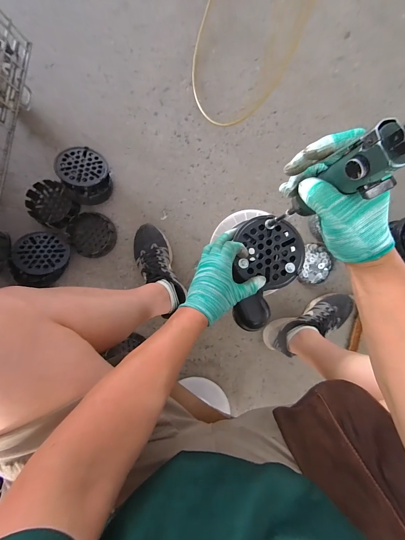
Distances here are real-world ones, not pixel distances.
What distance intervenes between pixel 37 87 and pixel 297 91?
80.8 centimetres

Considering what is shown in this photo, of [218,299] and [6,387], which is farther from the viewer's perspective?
[218,299]

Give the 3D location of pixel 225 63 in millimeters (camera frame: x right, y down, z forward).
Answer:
(70, -640, 736)

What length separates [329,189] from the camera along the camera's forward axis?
9.36 inches

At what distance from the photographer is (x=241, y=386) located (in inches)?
29.12

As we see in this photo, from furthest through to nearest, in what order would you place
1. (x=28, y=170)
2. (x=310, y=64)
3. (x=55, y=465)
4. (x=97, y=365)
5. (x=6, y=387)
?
(x=310, y=64) > (x=28, y=170) > (x=97, y=365) > (x=6, y=387) > (x=55, y=465)

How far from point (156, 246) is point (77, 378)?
416 millimetres

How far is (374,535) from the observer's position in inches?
10.96

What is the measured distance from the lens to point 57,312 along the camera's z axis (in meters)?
0.326

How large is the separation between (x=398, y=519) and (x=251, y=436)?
19.0 centimetres

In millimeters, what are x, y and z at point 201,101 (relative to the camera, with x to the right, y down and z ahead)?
(-5, -528, 741)

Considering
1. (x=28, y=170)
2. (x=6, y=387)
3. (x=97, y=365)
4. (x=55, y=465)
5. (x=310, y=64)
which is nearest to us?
(x=55, y=465)

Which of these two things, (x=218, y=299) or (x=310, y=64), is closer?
(x=218, y=299)

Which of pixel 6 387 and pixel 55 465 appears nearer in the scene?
pixel 55 465

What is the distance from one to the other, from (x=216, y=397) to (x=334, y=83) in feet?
3.401

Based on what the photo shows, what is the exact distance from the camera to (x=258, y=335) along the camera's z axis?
0.748 meters

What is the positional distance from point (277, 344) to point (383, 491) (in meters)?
0.376

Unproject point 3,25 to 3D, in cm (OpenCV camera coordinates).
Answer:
(-41.0, -50.3, 48.9)

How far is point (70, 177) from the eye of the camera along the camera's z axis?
0.634 meters

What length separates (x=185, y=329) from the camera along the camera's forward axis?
345 millimetres

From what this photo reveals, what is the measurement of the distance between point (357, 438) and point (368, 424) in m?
0.027

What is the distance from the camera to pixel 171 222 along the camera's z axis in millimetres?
733

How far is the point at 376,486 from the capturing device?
29.8cm
